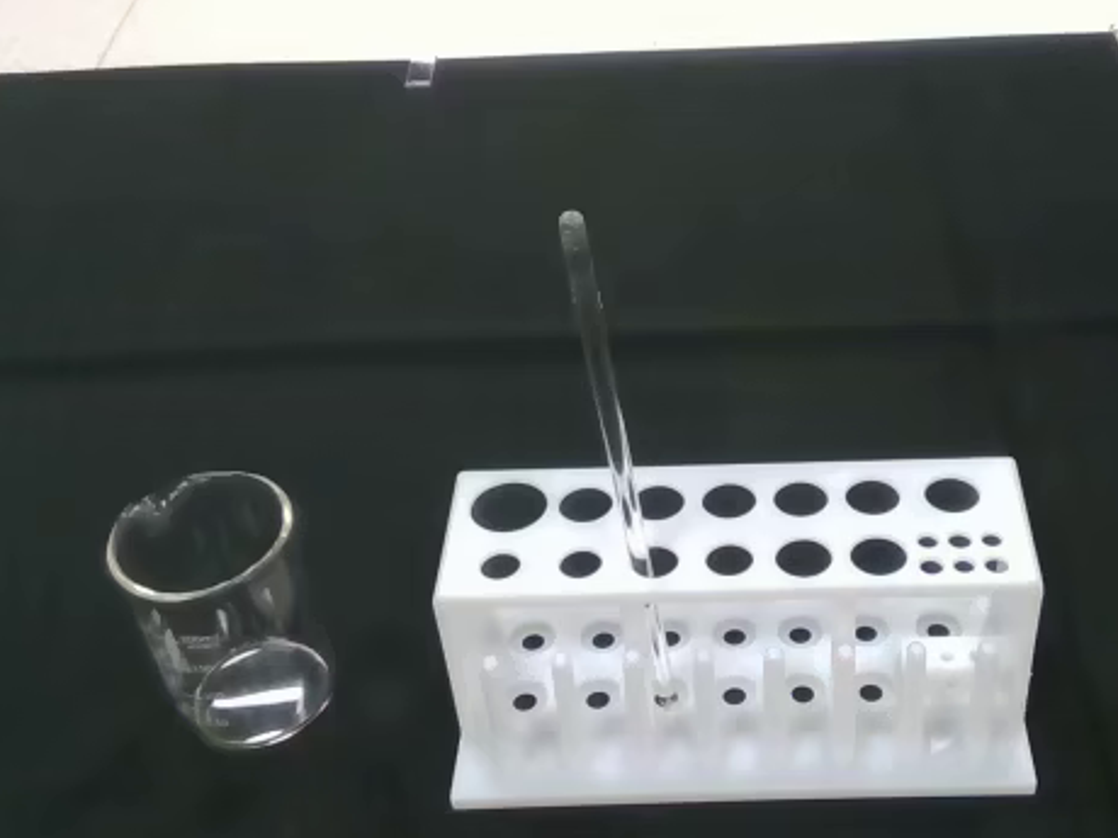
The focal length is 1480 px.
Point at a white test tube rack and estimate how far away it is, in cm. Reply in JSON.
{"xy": [730, 618], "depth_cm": 57.0}
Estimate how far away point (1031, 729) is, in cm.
61.0
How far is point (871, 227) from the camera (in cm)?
88.9
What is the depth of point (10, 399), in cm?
77.9
